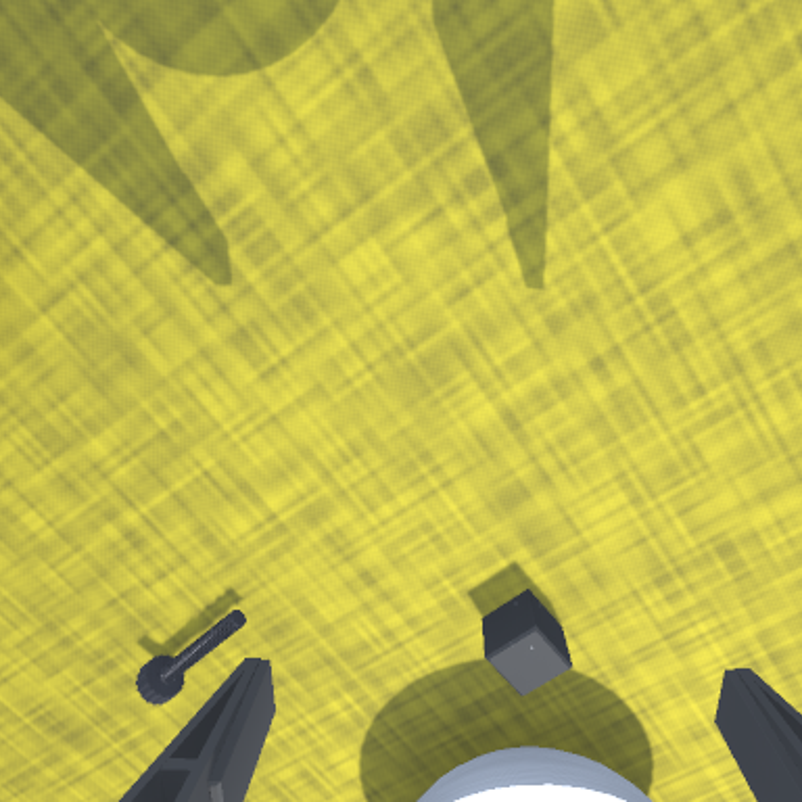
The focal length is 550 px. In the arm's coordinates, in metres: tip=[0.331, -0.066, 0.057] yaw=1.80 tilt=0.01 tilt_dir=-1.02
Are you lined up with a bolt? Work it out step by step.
Bolt: at (170, 673)
Where the gripper would land: (474, 463)
Gap right in the image ≈ -0.129 m
Gap up in the image ≈ -0.094 m
Image right, in the arm's axes = (cos(yaw), sin(yaw)) = (cos(1.80), sin(1.80)) = (-0.227, 0.974)
Image up, in the arm's axes = (-sin(yaw), cos(yaw)) = (-0.974, -0.227)
Move = gap right * image right + gap up * image up = -0.129 * (-0.227, 0.974) + (-0.094) * (-0.974, -0.227) = (0.121, -0.104) m
Goal = tip + move = (0.331, -0.066) + (0.121, -0.104) = (0.452, -0.170) m
Length of the move = sqrt(0.121^2 + (-0.104)^2) = 0.160 m
Lined up (within 0.02 m)? 0.160 >= 0.02, so no
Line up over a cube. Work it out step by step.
Cube: at (525, 644)
Where the gripper would land: (474, 463)
Gap right in the image ≈ 0.020 m
Gap up in the image ≈ -0.064 m
Image right, in the arm's axes = (cos(yaw), sin(yaw)) = (cos(1.80), sin(1.80)) = (-0.227, 0.974)
Image up, in the arm's axes = (-sin(yaw), cos(yaw)) = (-0.974, -0.227)
Move = gap right * image right + gap up * image up = 0.020 * (-0.227, 0.974) + (-0.064) * (-0.974, -0.227) = (0.058, 0.034) m
Goal = tip + move = (0.331, -0.066) + (0.058, 0.034) = (0.389, -0.032) m
Length of the move = sqrt(0.058^2 + 0.034^2) = 0.067 m
Lined up already (within 0.02 m)? 0.067 >= 0.02, so no
